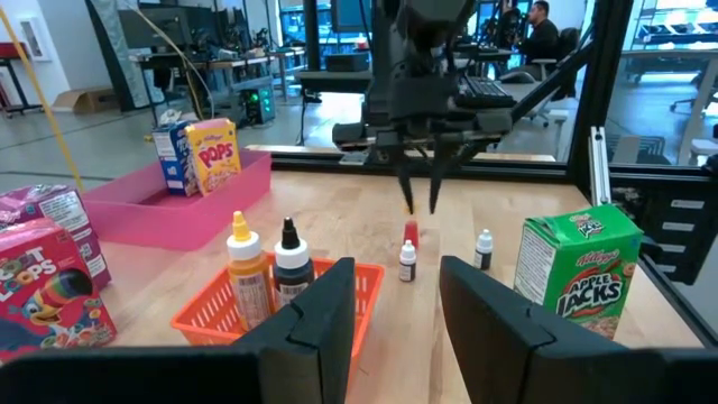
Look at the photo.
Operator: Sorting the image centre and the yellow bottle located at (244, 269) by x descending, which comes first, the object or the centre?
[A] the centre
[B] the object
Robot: [A] the centre
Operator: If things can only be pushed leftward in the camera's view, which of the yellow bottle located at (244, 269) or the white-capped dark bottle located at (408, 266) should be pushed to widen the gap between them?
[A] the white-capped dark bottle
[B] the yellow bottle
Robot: [B] the yellow bottle
